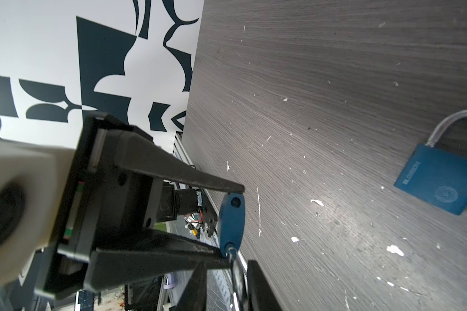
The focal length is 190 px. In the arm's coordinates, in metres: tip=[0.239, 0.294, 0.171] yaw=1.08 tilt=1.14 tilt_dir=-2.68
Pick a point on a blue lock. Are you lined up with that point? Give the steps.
Blue lock: at (444, 178)
Spot straight below the gripper: (371, 230)
Error right in the image ≈ 0.050 m
Error up in the image ≈ 0.044 m
Image right, in the arm's axes = (cos(yaw), sin(yaw)) = (cos(1.08), sin(1.08)) = (0.471, 0.882)
Image up, in the arm's axes = (-sin(yaw), cos(yaw)) = (-0.882, 0.471)
Move = error right * image right + error up * image up = 0.050 * (0.471, 0.882) + 0.044 * (-0.882, 0.471) = (-0.015, 0.065) m
New position = tip + move = (0.239, 0.294) + (-0.015, 0.065) = (0.224, 0.359) m
Distance to move = sqrt((-0.015)^2 + 0.065^2) = 0.067 m
Lined up (within 0.02 m)? 0.067 >= 0.02, so no
